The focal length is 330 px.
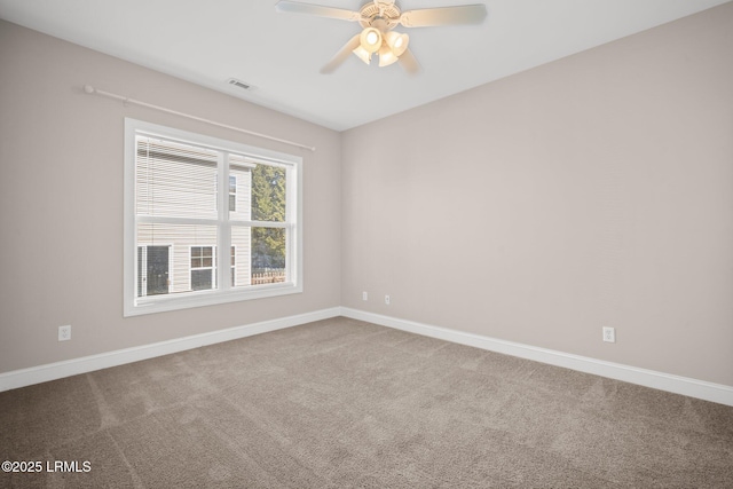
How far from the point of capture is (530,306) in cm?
318

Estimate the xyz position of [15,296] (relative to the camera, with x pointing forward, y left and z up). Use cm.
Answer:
(250, 265, -39)

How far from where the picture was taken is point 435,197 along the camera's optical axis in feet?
12.8

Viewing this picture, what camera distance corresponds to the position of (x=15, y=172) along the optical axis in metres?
2.50

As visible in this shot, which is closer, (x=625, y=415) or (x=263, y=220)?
(x=625, y=415)

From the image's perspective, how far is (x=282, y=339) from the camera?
149 inches

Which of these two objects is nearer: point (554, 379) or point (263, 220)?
point (554, 379)

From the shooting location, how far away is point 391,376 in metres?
2.79

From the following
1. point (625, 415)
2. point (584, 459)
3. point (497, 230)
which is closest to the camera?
point (584, 459)

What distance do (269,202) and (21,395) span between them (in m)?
2.80

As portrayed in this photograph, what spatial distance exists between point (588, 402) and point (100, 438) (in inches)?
122

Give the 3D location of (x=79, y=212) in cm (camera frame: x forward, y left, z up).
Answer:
(279, 241, 27)

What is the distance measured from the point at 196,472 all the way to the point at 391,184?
3.54 meters

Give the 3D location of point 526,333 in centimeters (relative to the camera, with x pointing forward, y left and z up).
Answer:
(321, -155, -86)

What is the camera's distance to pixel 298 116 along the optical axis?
4.38 meters

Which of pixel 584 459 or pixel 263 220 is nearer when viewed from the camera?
pixel 584 459

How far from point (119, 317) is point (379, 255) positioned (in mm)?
2885

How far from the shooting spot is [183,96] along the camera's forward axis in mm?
3379

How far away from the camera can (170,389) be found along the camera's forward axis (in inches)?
97.7

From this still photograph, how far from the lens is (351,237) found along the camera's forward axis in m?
4.89

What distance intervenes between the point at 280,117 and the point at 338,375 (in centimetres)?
319

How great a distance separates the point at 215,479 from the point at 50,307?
220 cm

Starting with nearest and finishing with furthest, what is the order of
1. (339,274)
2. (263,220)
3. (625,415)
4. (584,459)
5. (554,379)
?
(584,459) → (625,415) → (554,379) → (263,220) → (339,274)
